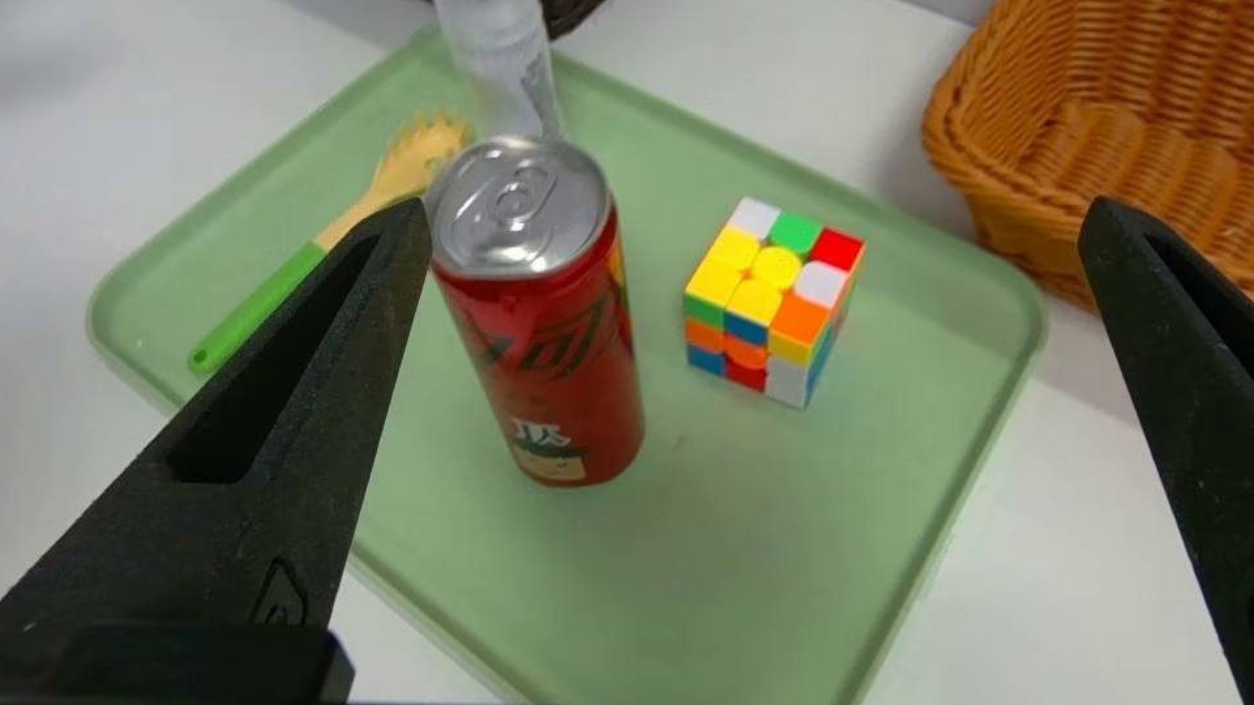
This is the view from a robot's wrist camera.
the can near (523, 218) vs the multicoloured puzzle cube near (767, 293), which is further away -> The multicoloured puzzle cube.
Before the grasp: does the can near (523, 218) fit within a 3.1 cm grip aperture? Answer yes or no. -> No.
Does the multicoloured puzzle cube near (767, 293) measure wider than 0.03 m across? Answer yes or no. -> Yes.
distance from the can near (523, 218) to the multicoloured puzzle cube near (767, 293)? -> 0.124 m.
